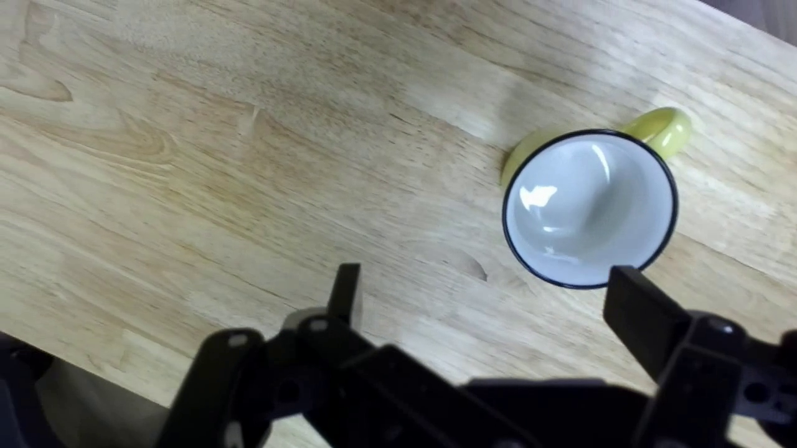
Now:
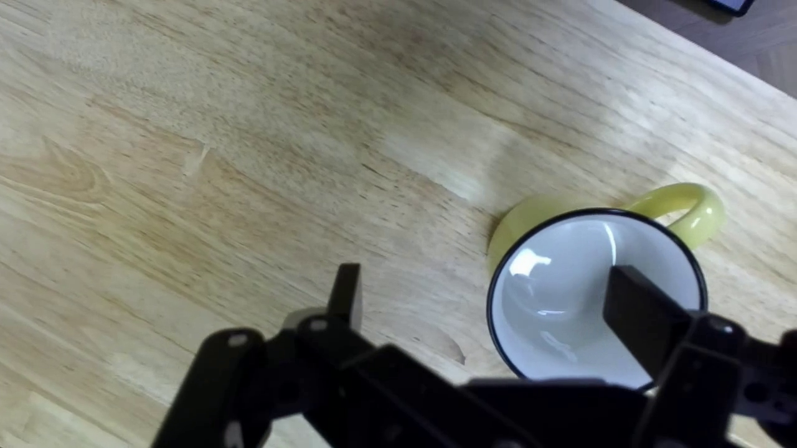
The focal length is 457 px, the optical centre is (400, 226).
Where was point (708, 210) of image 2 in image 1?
[679, 127]
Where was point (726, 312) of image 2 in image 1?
[707, 221]
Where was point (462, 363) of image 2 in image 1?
[484, 280]
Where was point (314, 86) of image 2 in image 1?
[345, 49]
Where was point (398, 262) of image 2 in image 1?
[424, 196]
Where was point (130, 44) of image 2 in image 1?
[186, 24]
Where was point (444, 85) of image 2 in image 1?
[457, 39]
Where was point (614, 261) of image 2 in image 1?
[608, 181]
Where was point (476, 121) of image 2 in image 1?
[485, 69]
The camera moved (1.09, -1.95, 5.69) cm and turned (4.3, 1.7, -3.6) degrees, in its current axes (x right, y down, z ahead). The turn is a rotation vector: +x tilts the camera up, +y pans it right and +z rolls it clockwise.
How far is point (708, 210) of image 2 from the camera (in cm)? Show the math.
Match in image 1: (679, 127)
Lens distortion: small
Without the rotation = (679, 127) rotated by (-4.3, -1.7, 3.6) degrees = (662, 180)
Parallax in x = 662 - 708 = -46 px
Pixels from centre = 662 - 400 = 262 px
Depth = (focal length * move right - pixels from centre * move ahead) / parallax = (457 * 1.09 - 262 * 5.69) / (-46) = (498.13 - 1490.78) / (-46) = -992.65 / (-46) = 21.6 cm
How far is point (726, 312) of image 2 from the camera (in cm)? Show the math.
Match in image 1: (707, 221)
Lens distortion: small
Without the rotation = (707, 221) rotated by (-4.3, -1.7, 3.6) degrees = (687, 274)
Parallax in x = 687 - 726 = -39 px
Pixels from centre = 687 - 400 = 287 px
Depth = (focal length * move right - pixels from centre * move ahead) / parallax = (457 * 1.09 - 287 * 5.69) / (-39) = (498.13 - 1633.03) / (-39) = -1134.9 / (-39) = 29.1 cm
